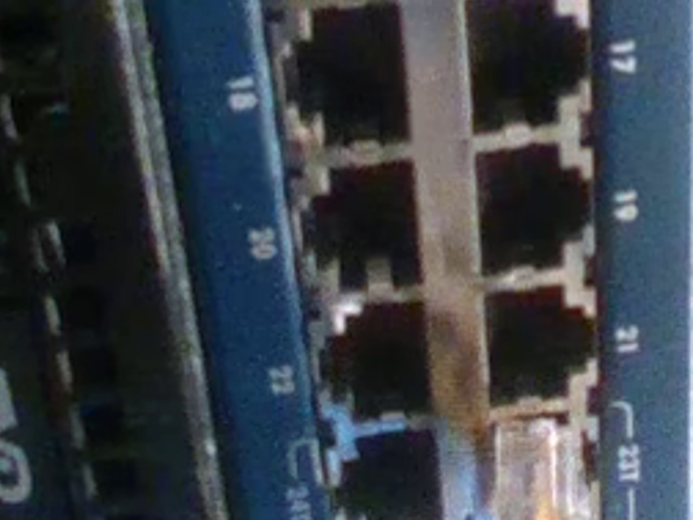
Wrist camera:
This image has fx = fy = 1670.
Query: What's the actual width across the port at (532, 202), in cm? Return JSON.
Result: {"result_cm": 1.0}
